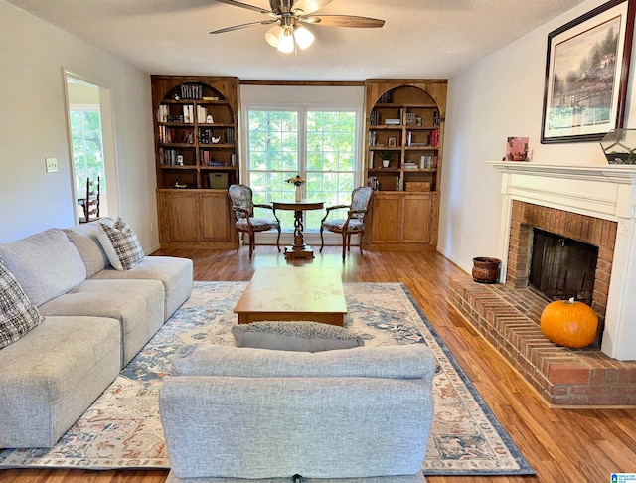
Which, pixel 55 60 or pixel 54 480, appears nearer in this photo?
pixel 54 480

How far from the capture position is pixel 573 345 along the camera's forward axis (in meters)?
2.66

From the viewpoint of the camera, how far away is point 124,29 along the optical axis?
3926 mm

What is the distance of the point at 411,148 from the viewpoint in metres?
6.52

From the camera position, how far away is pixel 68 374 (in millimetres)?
2096

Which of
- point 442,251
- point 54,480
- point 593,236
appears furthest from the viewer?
point 442,251

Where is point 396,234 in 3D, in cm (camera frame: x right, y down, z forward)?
(117, -11, 664)

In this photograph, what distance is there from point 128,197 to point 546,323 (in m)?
4.75

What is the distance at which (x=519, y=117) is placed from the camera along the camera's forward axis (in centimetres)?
412

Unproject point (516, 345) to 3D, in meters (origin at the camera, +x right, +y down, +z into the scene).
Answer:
(1.30, 0.68, 2.91)

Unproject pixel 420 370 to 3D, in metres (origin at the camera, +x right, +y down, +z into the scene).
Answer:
(0.31, 0.39, 1.33)

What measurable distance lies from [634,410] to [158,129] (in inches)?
245

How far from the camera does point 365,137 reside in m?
6.54

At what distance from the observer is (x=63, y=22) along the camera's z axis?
3752 millimetres

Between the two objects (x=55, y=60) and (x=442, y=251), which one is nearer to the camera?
(x=55, y=60)

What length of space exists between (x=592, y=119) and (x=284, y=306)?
8.11 ft

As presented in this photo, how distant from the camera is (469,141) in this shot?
17.7 ft

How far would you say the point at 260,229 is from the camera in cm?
611

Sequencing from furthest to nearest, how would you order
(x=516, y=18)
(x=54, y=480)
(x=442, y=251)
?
(x=442, y=251)
(x=516, y=18)
(x=54, y=480)

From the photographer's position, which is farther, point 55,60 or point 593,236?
point 55,60

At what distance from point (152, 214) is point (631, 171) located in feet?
18.6

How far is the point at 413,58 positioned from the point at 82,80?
3.46 meters

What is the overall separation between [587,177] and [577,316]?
2.94 ft
